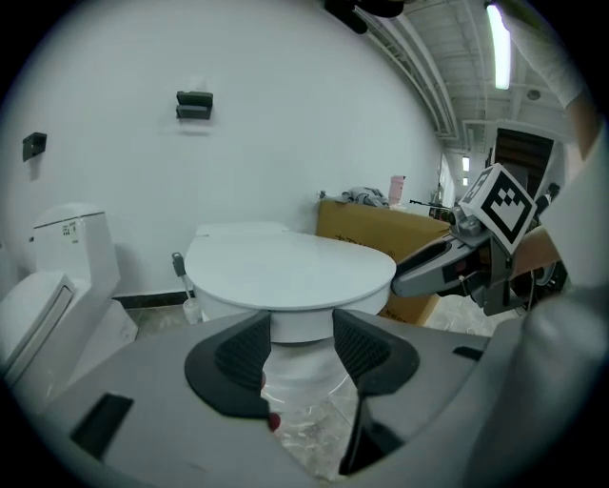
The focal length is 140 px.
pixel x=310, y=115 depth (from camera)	29.3 in.
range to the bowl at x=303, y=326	3.7 in.
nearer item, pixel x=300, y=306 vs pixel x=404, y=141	Pixel x=300, y=306.
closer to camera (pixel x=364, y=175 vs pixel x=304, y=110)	Pixel x=304, y=110.
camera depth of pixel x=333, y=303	3.8 in.
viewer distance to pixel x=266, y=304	3.6 in.
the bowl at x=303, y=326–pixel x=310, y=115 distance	42.8 in.
